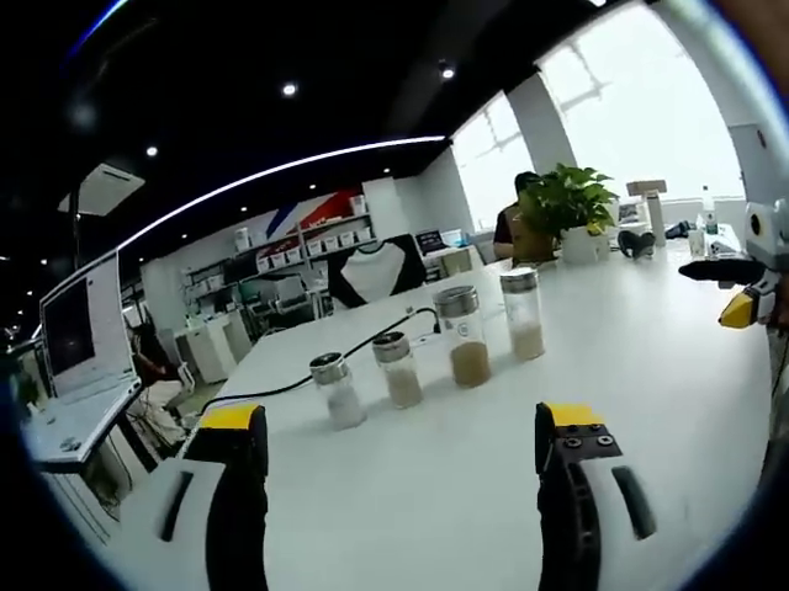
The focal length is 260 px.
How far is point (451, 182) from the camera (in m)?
4.413
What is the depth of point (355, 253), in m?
1.267
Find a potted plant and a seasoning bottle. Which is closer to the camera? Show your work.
Potted plant: pixel (562, 202), depth: about 74.1 cm
Seasoning bottle: pixel (456, 302), depth: about 29.7 cm
Compare the depths: 29.7 < 74.1
Closer: seasoning bottle
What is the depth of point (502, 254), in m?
1.501
